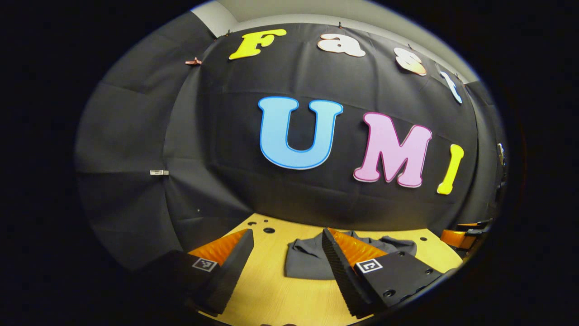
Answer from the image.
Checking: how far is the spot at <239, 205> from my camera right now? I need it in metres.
0.707
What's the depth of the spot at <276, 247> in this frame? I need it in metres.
0.449
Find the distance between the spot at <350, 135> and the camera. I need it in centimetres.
50.5
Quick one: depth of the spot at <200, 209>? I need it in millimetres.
617
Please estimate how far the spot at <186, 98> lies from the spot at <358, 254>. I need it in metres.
0.866
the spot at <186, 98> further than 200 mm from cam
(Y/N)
Y.
